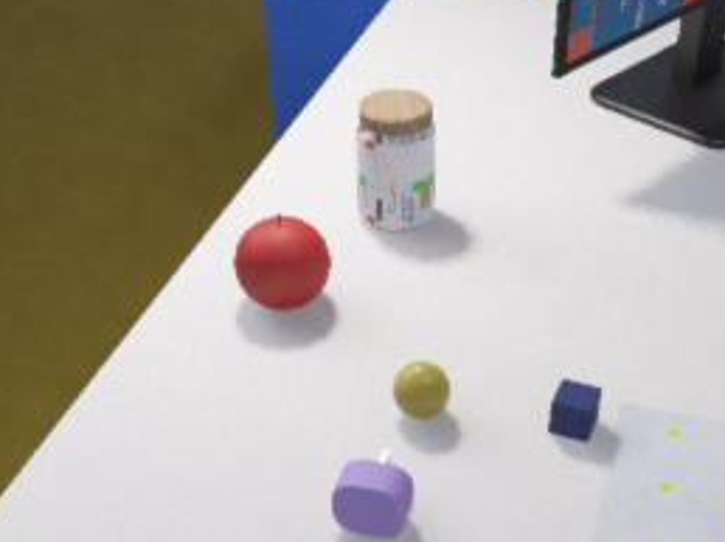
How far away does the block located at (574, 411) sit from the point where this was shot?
It's 74.9 cm away.
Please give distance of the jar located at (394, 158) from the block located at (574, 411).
Close to 28.4 cm.
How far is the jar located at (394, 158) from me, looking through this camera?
I'd estimate 93.7 cm.
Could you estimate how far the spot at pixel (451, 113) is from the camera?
116.2 cm.
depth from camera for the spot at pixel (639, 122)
It's roughly 114.1 cm from the lens.
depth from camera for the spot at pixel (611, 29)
That's 100.6 cm.
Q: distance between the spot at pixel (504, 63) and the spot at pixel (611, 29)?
I'd say 26.1 cm.
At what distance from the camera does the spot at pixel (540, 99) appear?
It's roughly 118.5 cm from the lens.
